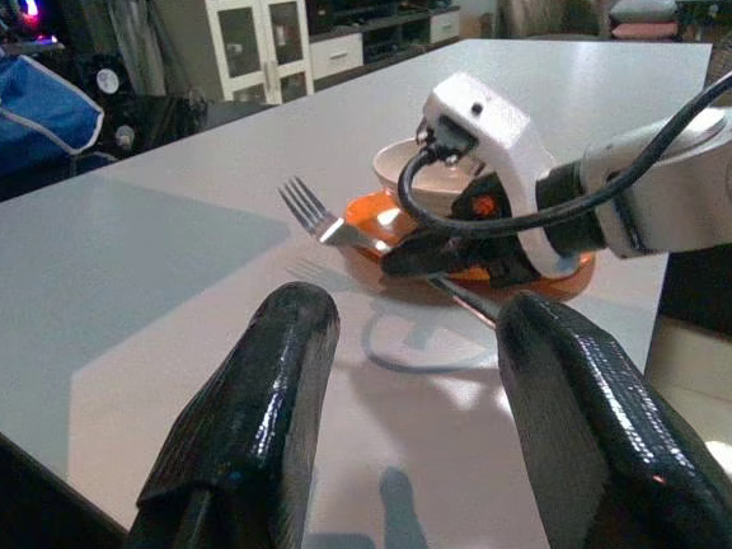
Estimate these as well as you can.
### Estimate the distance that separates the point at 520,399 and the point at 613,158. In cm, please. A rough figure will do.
17 cm

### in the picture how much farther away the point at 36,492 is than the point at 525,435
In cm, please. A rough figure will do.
18 cm

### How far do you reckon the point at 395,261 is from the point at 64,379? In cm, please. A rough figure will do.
22 cm

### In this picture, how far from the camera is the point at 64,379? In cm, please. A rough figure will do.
32 cm

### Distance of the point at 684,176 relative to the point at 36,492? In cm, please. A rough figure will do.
34 cm

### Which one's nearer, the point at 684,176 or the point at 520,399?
the point at 520,399

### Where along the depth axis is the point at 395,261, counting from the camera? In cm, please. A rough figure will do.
32 cm

